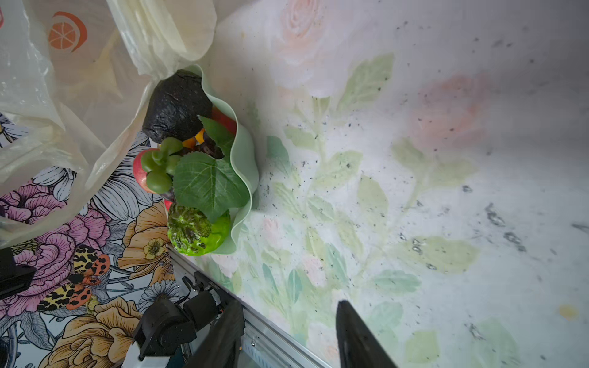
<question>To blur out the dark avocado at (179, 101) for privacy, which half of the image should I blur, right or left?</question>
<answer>left</answer>
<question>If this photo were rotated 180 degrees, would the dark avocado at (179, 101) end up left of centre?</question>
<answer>no</answer>
